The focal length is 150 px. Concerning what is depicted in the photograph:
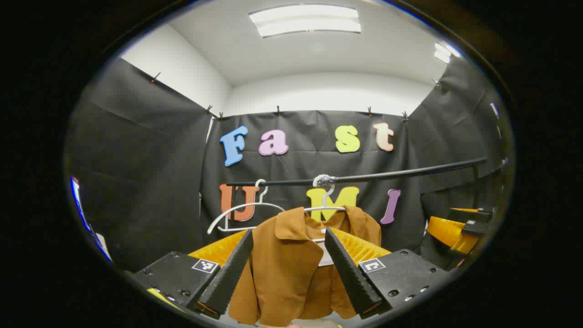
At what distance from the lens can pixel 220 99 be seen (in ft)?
6.400

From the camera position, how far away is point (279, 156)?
951 mm

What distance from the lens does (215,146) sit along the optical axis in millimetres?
1040

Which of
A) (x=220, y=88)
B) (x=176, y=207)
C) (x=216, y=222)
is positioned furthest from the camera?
(x=220, y=88)

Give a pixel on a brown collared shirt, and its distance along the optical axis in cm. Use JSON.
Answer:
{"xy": [283, 269], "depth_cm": 23.7}

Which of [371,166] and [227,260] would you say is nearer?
[227,260]

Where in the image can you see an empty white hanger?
(239, 207)

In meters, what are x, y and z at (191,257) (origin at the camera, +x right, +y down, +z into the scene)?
(-0.067, 0.070, 0.063)

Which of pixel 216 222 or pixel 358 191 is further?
pixel 358 191

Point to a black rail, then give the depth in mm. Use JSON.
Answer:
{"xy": [400, 173], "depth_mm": 221}

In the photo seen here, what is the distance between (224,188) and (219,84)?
2.167 m

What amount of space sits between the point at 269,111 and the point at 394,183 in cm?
111.3

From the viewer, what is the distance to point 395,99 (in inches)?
45.97

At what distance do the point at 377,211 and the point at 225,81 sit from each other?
2981mm

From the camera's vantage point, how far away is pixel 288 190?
84.0cm

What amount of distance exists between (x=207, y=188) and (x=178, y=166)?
0.926 feet

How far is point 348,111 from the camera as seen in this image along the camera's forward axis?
956mm

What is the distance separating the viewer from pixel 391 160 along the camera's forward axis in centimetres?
79.7

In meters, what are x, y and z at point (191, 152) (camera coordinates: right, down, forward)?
(-0.717, -0.121, 0.887)

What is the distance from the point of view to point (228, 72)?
1.893m
